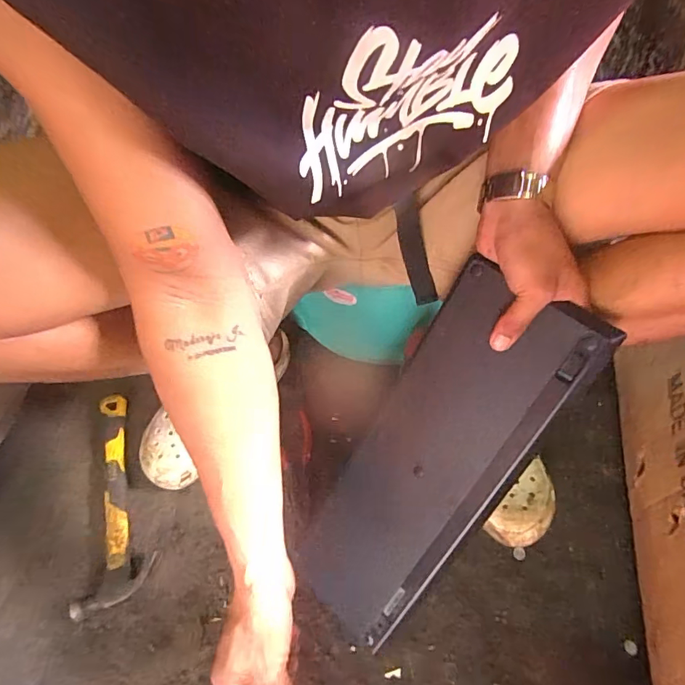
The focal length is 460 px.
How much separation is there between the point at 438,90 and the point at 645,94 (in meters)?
0.159

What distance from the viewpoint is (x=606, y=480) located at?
0.588m

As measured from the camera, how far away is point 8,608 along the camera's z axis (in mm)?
536

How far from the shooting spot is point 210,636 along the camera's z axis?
0.524 m

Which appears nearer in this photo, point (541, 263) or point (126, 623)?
point (541, 263)

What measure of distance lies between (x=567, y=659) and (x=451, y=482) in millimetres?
252

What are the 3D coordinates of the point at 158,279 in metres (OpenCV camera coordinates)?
(-0.128, -0.044, 0.321)

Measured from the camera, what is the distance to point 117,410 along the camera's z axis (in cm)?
66.2

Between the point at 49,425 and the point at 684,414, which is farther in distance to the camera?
the point at 49,425

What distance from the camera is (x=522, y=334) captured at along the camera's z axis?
39.7 cm

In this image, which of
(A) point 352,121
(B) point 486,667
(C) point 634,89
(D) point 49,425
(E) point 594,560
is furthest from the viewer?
(D) point 49,425

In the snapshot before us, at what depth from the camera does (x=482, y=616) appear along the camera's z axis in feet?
1.694

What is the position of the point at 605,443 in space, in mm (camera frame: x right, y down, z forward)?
(348, 134, 606)

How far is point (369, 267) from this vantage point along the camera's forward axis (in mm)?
486

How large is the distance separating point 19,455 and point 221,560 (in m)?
0.321

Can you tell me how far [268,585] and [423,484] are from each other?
17.1cm

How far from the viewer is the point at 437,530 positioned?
17.70 inches

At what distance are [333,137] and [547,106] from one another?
178 mm

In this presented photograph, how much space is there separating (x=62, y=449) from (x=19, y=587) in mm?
172

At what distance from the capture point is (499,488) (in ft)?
1.376

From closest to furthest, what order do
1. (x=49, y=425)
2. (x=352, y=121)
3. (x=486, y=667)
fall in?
(x=352, y=121), (x=486, y=667), (x=49, y=425)

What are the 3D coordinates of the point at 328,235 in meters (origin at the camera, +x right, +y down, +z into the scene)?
(-0.014, -0.108, 0.459)

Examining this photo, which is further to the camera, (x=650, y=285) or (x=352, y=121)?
(x=650, y=285)
